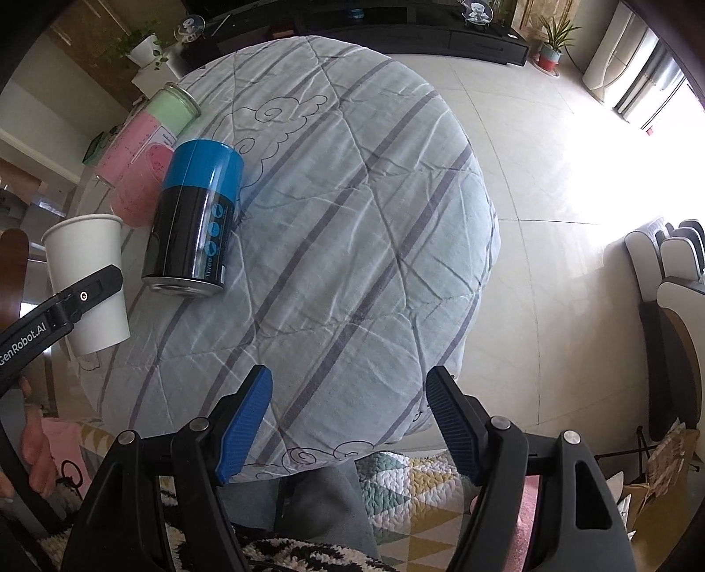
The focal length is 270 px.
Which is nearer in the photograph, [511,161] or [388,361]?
[388,361]

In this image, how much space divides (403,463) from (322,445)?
520 mm

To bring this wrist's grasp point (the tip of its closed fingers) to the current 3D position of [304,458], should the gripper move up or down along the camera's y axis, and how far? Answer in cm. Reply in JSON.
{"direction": "down", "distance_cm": 7.8}

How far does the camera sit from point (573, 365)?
76.0 centimetres

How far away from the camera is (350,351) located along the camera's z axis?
0.173m

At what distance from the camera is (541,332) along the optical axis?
0.799 meters

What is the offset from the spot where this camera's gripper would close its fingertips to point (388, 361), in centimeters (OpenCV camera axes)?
(2.5, 0.2, 4.1)

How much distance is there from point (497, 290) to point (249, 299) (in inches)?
34.72

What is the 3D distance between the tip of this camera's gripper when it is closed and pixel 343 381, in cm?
4.5

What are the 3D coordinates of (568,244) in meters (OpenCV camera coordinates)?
(0.907, -0.233, 0.824)

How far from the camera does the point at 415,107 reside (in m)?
0.197

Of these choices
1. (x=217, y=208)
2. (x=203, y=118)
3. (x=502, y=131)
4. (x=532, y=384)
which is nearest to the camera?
(x=217, y=208)

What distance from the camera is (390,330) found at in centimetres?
17.3

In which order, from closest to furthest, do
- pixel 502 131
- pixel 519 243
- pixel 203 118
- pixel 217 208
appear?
1. pixel 217 208
2. pixel 203 118
3. pixel 519 243
4. pixel 502 131

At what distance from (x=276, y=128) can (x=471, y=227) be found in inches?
7.58

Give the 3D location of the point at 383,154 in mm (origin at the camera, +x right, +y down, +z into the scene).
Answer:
(29, -116, 192)

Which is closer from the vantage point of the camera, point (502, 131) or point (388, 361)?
point (388, 361)

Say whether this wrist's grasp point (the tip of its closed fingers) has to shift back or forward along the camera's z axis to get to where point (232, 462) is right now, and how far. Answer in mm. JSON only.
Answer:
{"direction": "back", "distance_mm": 62}

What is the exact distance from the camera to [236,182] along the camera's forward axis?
7.17 inches

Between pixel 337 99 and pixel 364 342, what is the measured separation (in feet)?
0.737

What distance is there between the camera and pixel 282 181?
199 mm

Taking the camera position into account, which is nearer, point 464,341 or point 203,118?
point 464,341

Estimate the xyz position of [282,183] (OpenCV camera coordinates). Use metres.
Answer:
(-0.052, -0.095, 0.199)

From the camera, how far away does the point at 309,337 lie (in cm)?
17.8

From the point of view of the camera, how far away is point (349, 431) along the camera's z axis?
0.559 ft

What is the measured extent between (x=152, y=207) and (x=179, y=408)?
180mm

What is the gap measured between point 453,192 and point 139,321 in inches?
11.60
